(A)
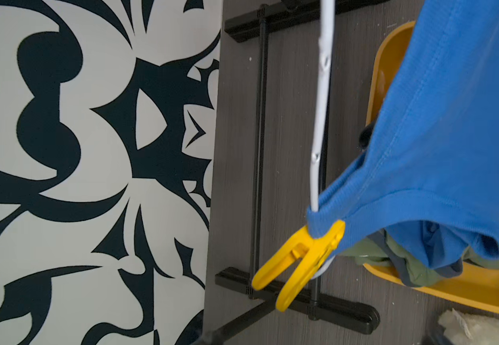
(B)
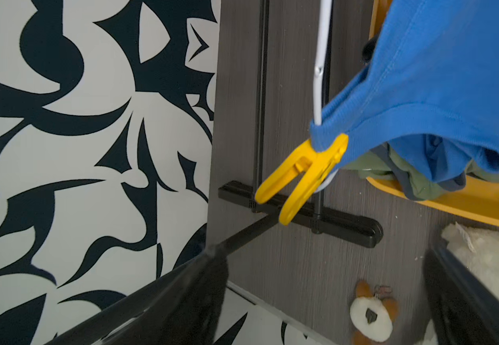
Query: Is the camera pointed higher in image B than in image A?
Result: No
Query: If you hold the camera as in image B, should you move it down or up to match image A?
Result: Up
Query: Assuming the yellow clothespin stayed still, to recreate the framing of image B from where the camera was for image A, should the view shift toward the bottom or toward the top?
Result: Toward the bottom
